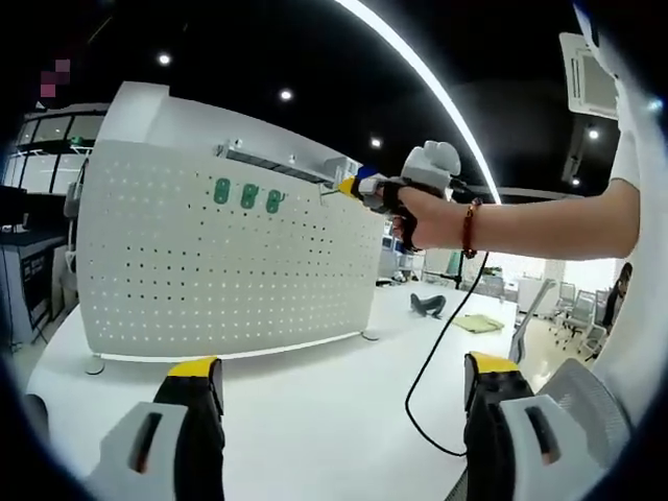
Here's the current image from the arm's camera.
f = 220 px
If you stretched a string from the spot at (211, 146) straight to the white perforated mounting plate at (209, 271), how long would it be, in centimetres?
267.0 cm.
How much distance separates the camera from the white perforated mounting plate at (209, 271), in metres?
0.332 m.
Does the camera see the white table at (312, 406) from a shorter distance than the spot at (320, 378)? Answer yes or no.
Yes.
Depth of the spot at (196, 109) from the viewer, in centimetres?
189.3 cm.
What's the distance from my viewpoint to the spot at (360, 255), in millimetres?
579 mm.
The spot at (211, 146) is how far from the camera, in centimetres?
216.4 cm.
